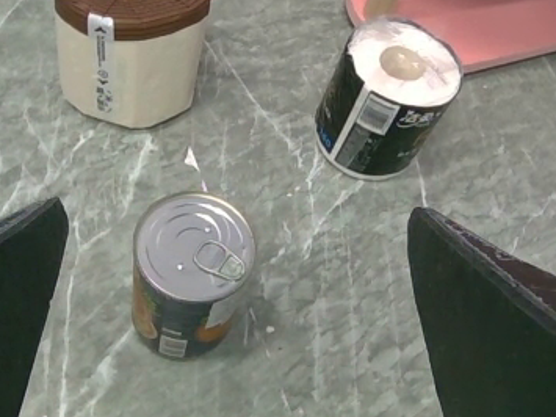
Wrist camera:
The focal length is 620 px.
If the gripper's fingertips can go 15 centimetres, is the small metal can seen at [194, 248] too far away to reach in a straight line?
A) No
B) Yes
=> B
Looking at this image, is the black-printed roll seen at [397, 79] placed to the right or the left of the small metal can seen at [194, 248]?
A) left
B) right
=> B
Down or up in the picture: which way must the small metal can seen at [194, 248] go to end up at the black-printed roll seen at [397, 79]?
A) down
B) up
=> B
